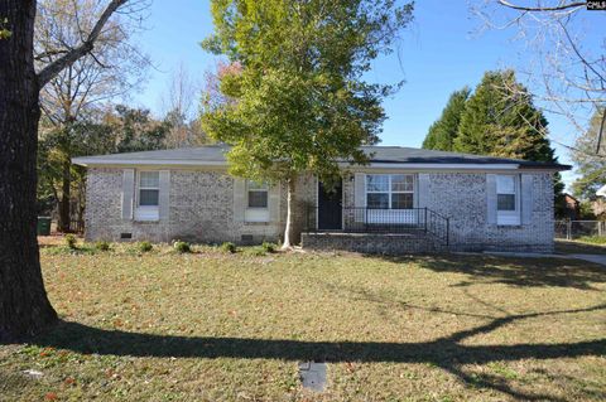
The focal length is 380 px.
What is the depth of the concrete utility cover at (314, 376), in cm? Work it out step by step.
Edges: (313, 361), (313, 390)
Real size ~ 31.7 cm
Size in pixels = 390 - 361 = 29 px
Distance from the camera = focal length * real size / size in pixels = 380 * 31.7 / 29 = 415.4 cm
